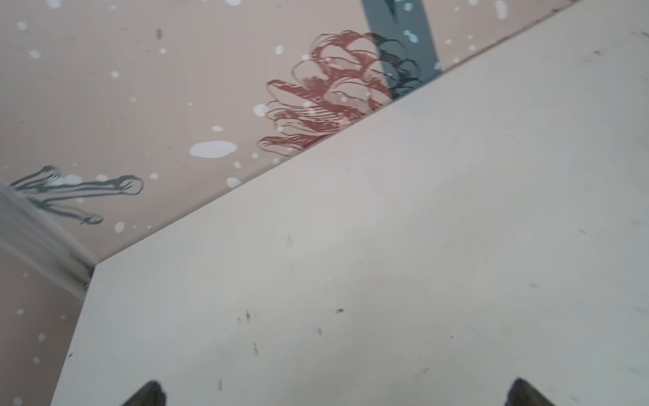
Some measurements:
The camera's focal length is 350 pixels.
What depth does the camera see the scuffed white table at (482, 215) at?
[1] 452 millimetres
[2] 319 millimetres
2
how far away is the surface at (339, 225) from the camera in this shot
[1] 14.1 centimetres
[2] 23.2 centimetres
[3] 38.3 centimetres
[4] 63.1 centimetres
3
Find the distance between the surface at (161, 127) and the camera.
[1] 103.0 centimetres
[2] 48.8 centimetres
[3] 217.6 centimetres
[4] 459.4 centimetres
2
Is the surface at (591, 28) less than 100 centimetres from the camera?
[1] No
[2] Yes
2
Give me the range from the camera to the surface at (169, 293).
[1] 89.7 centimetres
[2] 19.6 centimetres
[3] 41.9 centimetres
3
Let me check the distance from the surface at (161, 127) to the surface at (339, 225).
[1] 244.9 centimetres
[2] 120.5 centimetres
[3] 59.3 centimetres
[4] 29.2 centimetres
4
